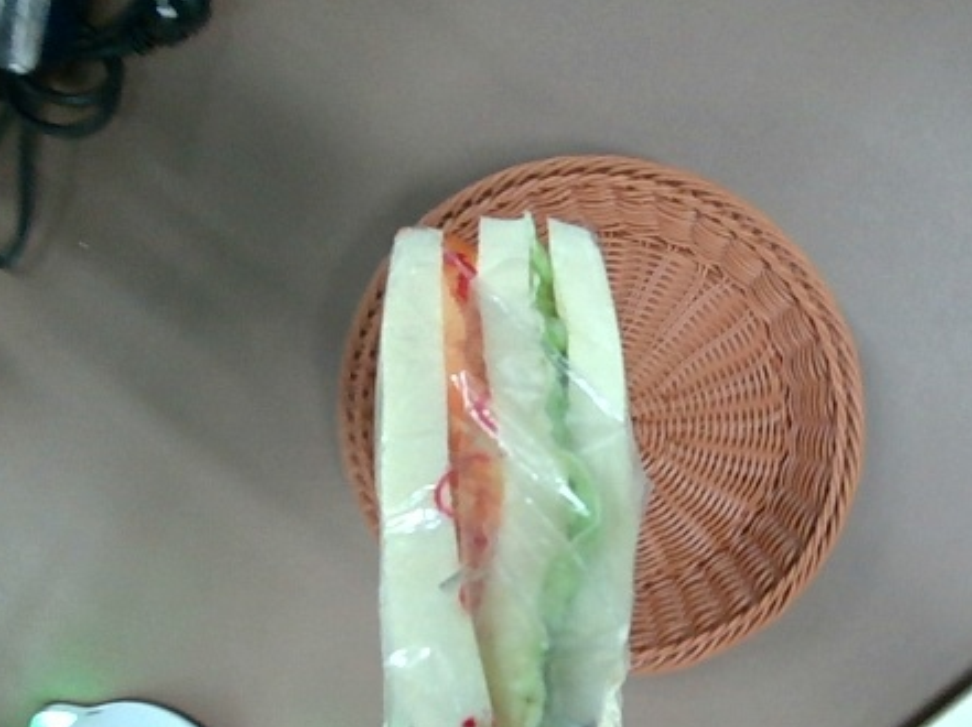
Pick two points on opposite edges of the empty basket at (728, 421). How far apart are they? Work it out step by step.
Physical size ≈ 26.7 cm
Opposite edges: (580, 158), (788, 600)
Apparent size = √((788 - 580)² + (600 - 158)²) = 488 px
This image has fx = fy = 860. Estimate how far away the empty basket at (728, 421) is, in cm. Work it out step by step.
Depth = focal length · physical size / apparent size = 860 · 26.7 / 488 = 47.1 cm
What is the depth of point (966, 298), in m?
0.48
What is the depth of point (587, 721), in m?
0.12
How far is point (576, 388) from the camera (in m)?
0.13
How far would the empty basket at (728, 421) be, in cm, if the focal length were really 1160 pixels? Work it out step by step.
Depth = focal length · physical size / apparent size = 1160 · 26.7 / 488 = 63.5 cm
